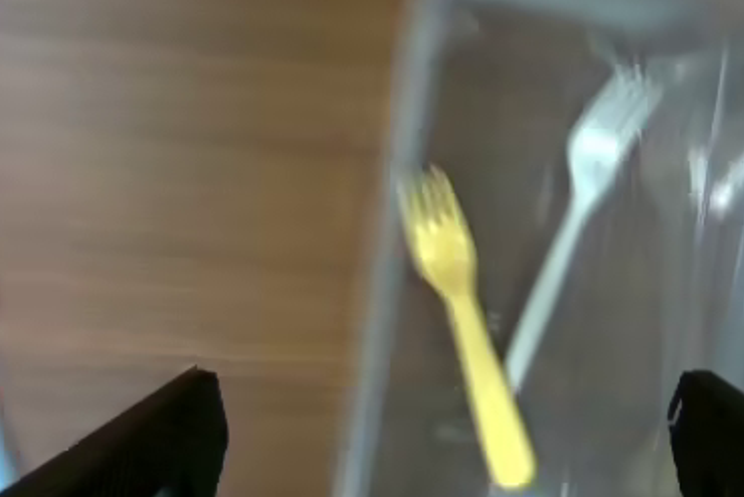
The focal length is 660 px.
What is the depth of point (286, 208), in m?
0.297
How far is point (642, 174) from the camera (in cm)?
32.7
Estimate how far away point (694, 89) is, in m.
0.329
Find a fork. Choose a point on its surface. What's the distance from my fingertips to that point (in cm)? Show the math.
Where the fingertips would meet: at (450, 402), depth ≈ 9.5 cm
Fork: at (439, 236), depth ≈ 30.7 cm
Ahead = object depth − fingertip depth = 30.7 − 9.5 = 21.2 cm
Right of the fingertips ≈ -0.7 cm
Down from the fingertips ≈ -0.3 cm
Total distance = √(ahead² + right² + down²) = √(21.2² + (-0.7)² + (-0.3)²) = 21.2 cm
